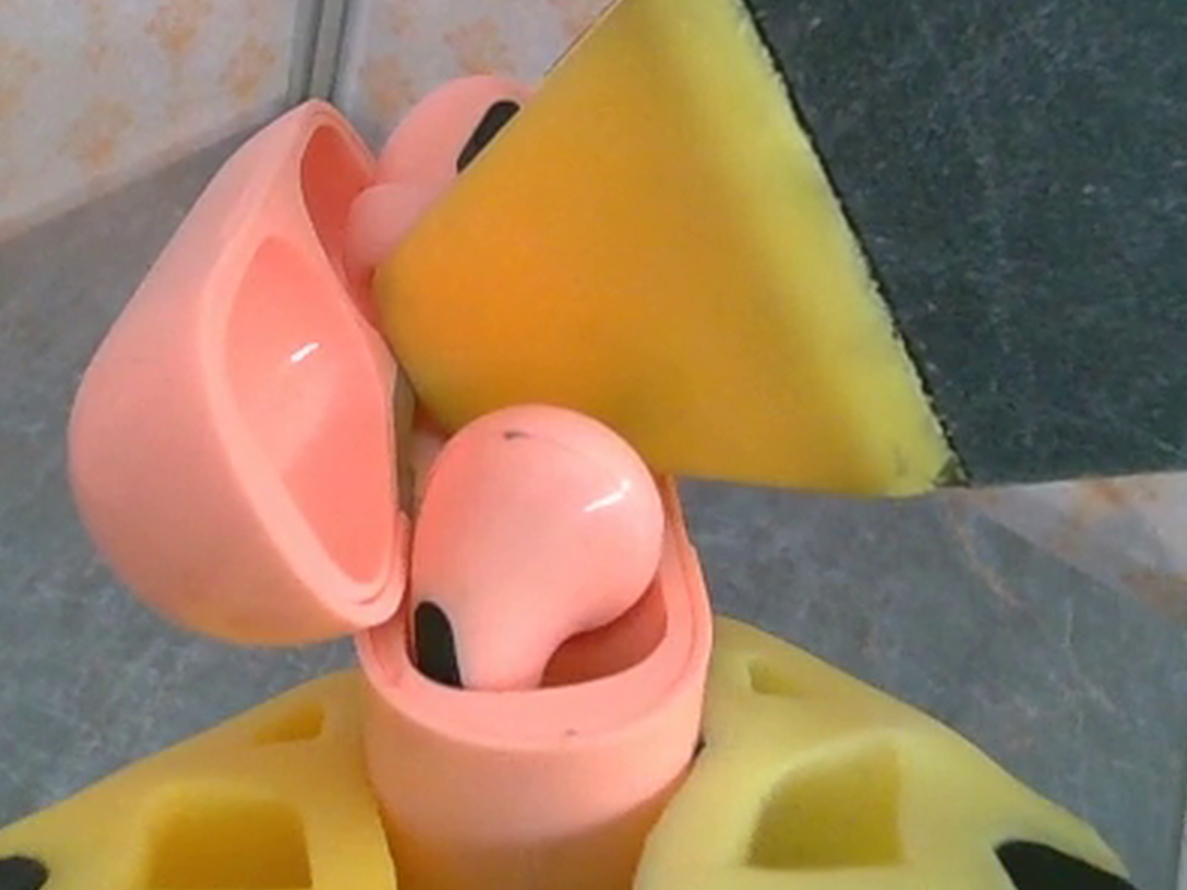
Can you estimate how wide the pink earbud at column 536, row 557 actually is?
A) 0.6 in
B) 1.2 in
A
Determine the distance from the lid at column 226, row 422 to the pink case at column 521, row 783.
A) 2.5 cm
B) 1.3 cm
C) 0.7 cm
A
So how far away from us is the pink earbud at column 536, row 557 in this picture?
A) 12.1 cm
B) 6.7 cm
B
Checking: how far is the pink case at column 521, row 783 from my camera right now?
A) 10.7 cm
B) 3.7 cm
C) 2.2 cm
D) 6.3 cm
D
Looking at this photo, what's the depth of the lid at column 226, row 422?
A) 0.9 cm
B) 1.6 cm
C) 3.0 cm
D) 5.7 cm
D
